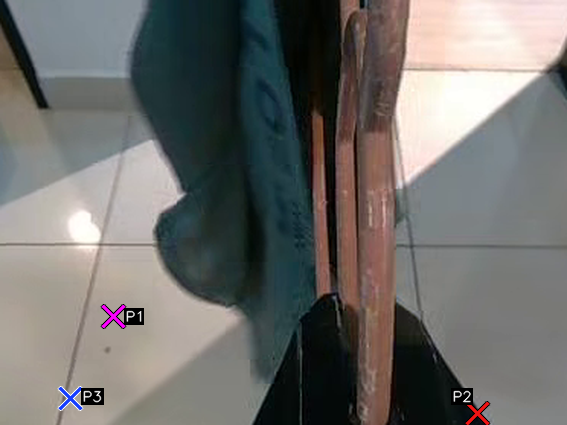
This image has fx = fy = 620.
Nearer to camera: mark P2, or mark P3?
Mark P2
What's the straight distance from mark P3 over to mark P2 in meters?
Around 0.933 m
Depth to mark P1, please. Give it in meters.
Around 0.976 m
